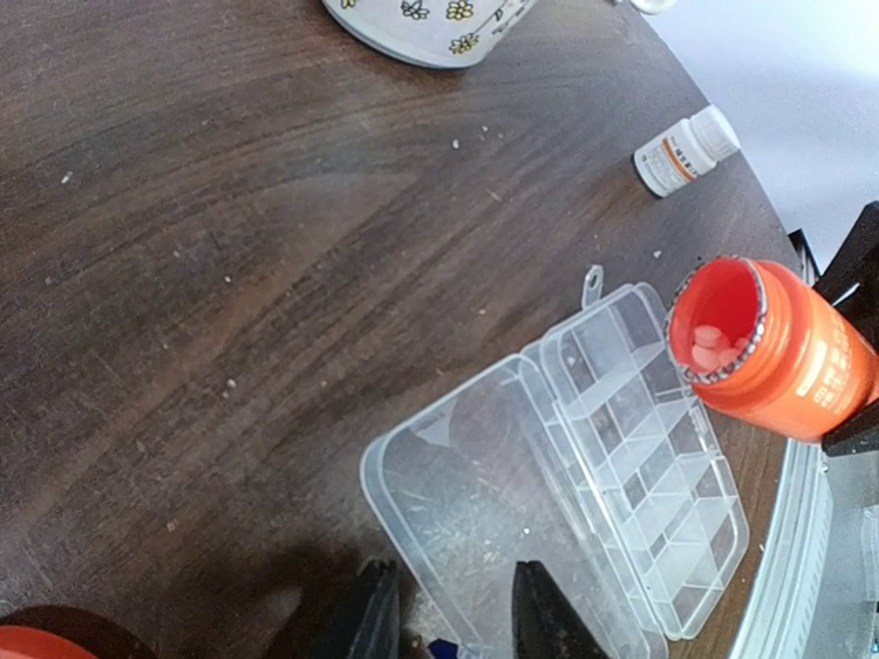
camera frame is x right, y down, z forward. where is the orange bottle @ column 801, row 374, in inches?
(4.1, 0.4, 4.3)
